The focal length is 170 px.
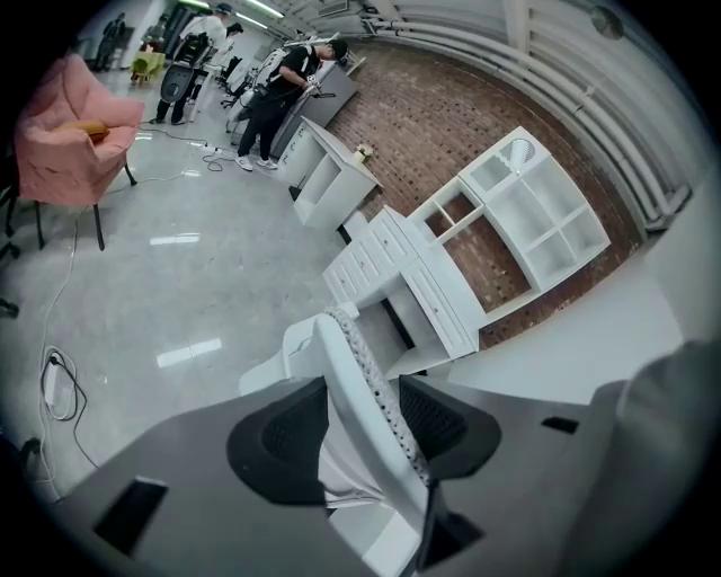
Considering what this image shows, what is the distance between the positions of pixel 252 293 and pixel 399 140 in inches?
76.79

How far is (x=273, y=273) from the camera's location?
1.06 metres

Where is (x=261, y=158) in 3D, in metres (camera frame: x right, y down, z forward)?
(-1.219, -1.618, 1.561)

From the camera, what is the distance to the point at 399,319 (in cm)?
170.1

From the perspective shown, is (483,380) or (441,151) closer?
(483,380)

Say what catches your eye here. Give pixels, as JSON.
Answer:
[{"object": "white-edged mesh backrest", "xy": [359, 372]}]

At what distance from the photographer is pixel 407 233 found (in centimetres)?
96.0

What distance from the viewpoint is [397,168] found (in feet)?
4.86

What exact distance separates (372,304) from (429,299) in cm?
79.9

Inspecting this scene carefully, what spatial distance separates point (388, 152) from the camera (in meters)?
1.50

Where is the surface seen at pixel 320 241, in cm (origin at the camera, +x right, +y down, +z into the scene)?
(-41.7, -49.5, 160.6)

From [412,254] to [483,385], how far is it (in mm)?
954

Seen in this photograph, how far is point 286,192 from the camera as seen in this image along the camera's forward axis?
166.5 centimetres

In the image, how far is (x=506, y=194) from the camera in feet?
2.97

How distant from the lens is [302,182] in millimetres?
1863

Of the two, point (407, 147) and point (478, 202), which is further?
point (407, 147)

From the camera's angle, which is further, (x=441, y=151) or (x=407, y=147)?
(x=407, y=147)

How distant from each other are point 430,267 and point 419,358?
2.301ft
